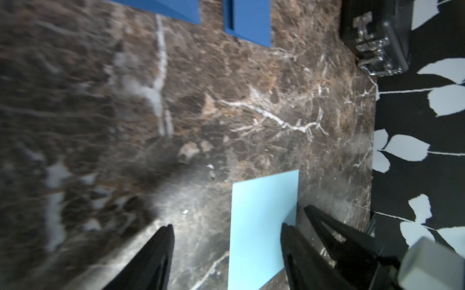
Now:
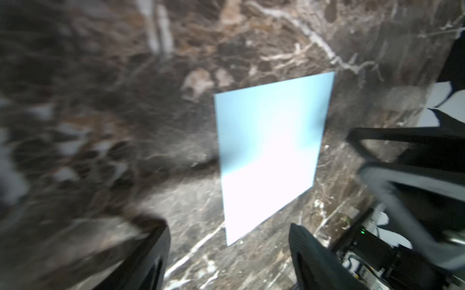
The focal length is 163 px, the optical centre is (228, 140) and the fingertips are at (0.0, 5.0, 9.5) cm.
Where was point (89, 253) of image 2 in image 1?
out of view
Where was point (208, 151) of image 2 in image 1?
[196, 200]
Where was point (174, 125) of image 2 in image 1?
[172, 181]
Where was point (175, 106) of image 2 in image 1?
[173, 168]
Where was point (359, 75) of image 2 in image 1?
[306, 132]
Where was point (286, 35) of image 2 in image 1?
[246, 115]
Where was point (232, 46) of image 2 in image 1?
[210, 126]
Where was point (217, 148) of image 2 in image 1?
[203, 197]
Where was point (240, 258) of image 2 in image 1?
out of view
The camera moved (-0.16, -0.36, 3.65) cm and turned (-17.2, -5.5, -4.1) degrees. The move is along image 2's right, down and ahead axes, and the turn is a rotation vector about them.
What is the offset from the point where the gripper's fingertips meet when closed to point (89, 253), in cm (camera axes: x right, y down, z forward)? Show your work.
In image 1: out of view, so can't triangulate
Depth ≈ 7.6 cm
Right of the camera ≈ -6.5 cm
Down from the camera ≈ 5.0 cm
From the fingertips = (right, down, depth) − fingertips = (-6.5, 5.0, 7.6) − (0.0, 5.0, 9.5) = (-6.5, 0.0, -1.9) cm
Between the fingers? no
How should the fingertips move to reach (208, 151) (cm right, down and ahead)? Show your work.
In image 1: (196, 200)
Lens distortion: small
Corrected for the turn = (196, 200) rotated by (17.2, 5.5, 4.1) degrees = (211, 146)
Parallax in y = 146 − 151 = -5 px, too small to triangulate
Depth ≈ 9.4 cm
Right of the camera = (x − centre x) × depth / focal length = (208 − 228) × 9.4 / 163 = -1.2 cm
Down from the camera = (y − centre y) × depth / focal length = (151 − 140) × 9.4 / 163 = 0.6 cm
From the fingertips = (right, down, depth) − fingertips = (-1.2, 0.6, 9.4) − (0.0, 5.0, 9.5) = (-1.2, -4.4, -0.1) cm
Between the fingers? no
